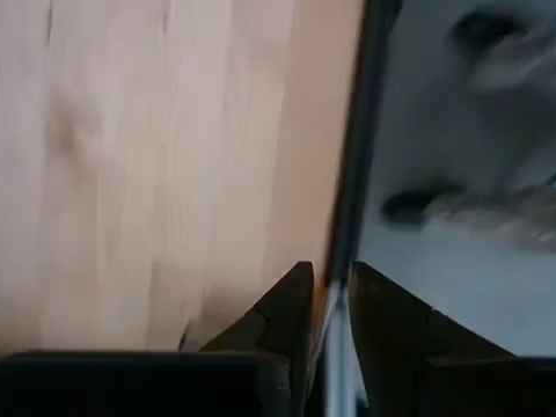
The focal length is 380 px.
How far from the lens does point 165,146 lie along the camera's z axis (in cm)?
30.7

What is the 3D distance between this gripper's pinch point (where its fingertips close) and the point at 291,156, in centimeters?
20.7

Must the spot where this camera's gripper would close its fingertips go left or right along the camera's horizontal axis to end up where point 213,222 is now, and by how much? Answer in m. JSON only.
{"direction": "left", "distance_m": 0.068}

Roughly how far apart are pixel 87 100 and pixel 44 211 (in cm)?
9.9

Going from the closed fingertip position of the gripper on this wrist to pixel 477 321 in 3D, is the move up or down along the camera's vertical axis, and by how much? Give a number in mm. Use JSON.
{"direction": "down", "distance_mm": 84}

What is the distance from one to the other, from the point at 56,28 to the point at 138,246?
0.181 meters

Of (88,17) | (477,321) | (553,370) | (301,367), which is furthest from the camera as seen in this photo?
(477,321)

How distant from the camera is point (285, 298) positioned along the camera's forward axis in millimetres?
79

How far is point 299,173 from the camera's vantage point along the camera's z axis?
0.309 m

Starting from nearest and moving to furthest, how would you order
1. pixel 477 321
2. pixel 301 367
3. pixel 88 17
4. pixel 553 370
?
pixel 553 370 → pixel 301 367 → pixel 88 17 → pixel 477 321

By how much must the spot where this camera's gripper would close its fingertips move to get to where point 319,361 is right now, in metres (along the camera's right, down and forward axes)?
(0.016, 0.094, 0.168)

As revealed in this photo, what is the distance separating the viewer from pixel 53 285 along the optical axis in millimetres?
328

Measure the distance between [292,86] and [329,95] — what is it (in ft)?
0.100

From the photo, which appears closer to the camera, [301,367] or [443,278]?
[301,367]

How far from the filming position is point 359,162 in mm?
303

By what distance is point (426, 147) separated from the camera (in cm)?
30.0

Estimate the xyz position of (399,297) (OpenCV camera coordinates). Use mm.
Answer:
(26, 19, 80)

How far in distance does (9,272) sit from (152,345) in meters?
0.136

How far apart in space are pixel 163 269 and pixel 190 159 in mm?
97

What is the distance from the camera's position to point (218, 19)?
0.291m

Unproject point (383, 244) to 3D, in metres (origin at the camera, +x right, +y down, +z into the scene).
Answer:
(0.090, 0.031, 0.313)

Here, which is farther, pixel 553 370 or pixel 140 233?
pixel 140 233

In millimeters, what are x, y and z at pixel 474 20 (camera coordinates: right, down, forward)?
(151, -145, 281)

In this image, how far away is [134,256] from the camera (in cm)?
32.2

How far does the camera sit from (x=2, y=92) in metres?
0.304

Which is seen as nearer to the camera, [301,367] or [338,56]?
[301,367]

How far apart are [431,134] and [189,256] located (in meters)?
0.224
